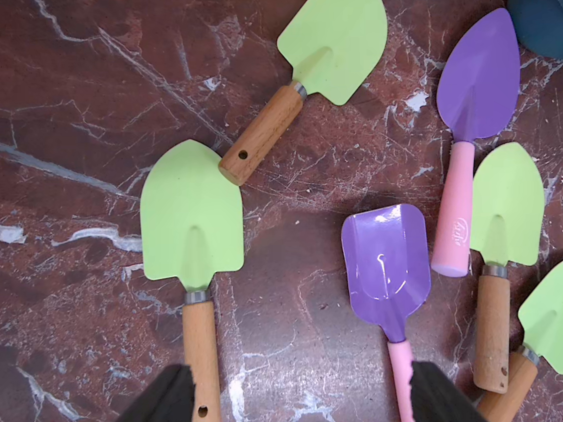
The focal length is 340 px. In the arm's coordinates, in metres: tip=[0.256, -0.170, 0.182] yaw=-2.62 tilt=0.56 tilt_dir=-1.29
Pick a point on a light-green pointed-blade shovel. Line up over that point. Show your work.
Light-green pointed-blade shovel: pixel (193, 230)
Going straight down, the gripper lands at: (266, 275)
Gap right in the image: about -0.056 m
Gap up in the image: about 0.033 m
Image right, in the arm's axes = (cos(yaw), sin(yaw)) = (cos(-2.62), sin(-2.62)) = (-0.867, -0.498)
Image up, in the arm's axes = (-sin(yaw), cos(yaw)) = (0.498, -0.867)
Move = gap right * image right + gap up * image up = -0.056 * (-0.867, -0.498) + 0.033 * (0.498, -0.867) = (0.065, -0.001) m
Goal = tip + move = (0.256, -0.170) + (0.065, -0.001) = (0.321, -0.171) m
Length of the move = sqrt(0.065^2 + (-0.001)^2) = 0.065 m
Lined up before moving (within 0.02 m)? 0.065 >= 0.02, so no
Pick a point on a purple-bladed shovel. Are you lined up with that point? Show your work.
Purple-bladed shovel: pixel (476, 97)
Going straight down, the gripper lands at: (266, 275)
Gap right in the image: about 0.181 m
Gap up in the image: about 0.140 m
Image right, in the arm's axes = (cos(yaw), sin(yaw)) = (cos(-2.62), sin(-2.62)) = (-0.867, -0.498)
Image up, in the arm's axes = (-sin(yaw), cos(yaw)) = (0.498, -0.867)
Move = gap right * image right + gap up * image up = 0.181 * (-0.867, -0.498) + 0.140 * (0.498, -0.867) = (-0.087, -0.212) m
Goal = tip + move = (0.256, -0.170) + (-0.087, -0.212) = (0.169, -0.382) m
Length of the move = sqrt((-0.087)^2 + (-0.212)^2) = 0.229 m
Lined up (within 0.02 m)? 0.229 >= 0.02, so no
